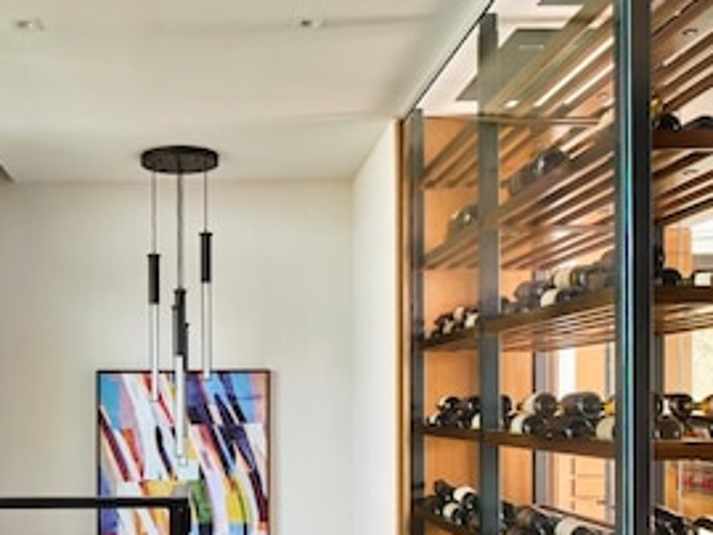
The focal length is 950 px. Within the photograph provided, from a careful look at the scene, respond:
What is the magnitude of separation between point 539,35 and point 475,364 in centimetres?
114

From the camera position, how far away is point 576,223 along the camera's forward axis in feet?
8.31

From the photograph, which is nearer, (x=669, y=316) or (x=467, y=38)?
(x=669, y=316)

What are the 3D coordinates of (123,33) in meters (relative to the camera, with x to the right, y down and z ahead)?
(-0.72, -0.71, 2.92)

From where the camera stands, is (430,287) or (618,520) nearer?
(618,520)

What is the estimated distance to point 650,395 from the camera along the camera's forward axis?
6.53ft

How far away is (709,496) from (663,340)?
0.37 meters

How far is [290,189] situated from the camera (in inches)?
205

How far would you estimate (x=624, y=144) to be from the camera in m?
2.05

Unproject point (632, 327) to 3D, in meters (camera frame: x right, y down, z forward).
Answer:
(0.54, 0.13, 2.00)

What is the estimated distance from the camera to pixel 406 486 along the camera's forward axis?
3860 mm

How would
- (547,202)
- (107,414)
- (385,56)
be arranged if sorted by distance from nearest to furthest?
1. (547,202)
2. (385,56)
3. (107,414)

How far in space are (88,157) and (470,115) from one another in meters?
1.97

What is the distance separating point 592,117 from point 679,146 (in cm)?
31

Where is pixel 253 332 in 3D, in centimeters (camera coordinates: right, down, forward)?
(-56, 35, 506)

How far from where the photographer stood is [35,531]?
8.59ft

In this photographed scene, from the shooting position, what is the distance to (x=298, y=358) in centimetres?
509

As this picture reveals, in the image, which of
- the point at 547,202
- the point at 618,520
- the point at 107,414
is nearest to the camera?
the point at 618,520

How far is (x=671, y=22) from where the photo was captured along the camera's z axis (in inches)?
83.0

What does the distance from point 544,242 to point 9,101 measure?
2.07 meters

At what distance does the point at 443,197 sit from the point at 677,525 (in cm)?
189

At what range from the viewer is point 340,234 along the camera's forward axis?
5.19 metres
